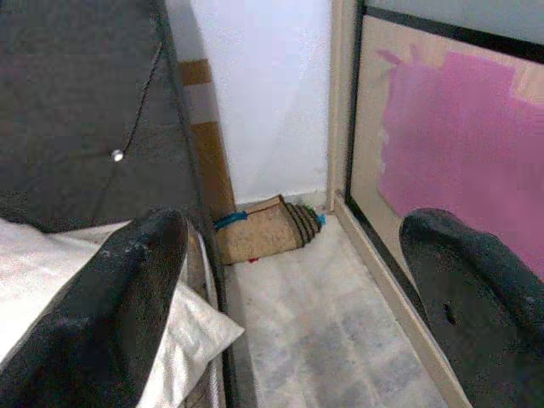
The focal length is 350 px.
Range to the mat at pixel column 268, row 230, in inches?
~45.3 inches
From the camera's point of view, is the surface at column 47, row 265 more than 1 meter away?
no
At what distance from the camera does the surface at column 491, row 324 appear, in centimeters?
~6.4 centimeters
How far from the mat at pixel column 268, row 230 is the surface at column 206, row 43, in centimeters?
~59.2 centimeters
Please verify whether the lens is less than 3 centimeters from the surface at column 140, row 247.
no
